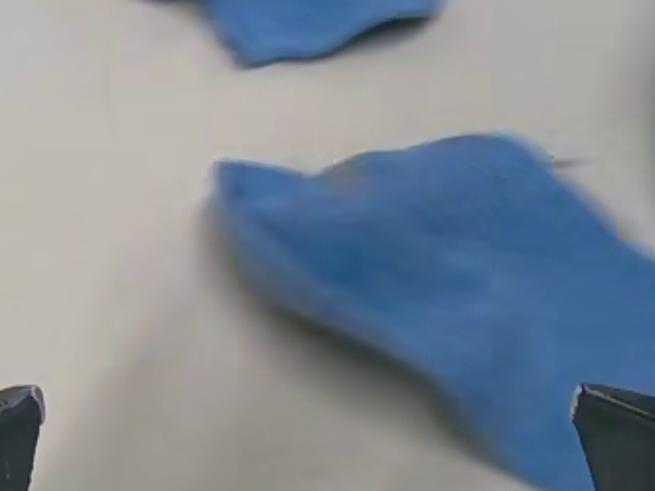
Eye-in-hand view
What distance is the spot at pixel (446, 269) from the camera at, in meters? Estimated at 0.193 m.
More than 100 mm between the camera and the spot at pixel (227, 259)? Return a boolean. true
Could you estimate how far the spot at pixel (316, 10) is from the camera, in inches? I'd estimate 10.5 in.
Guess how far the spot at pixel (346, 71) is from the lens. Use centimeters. Roughly 25.7 cm from the viewpoint.
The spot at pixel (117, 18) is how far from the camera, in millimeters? That's 270 mm.
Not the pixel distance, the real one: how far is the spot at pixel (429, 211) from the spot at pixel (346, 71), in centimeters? ~7.9 cm
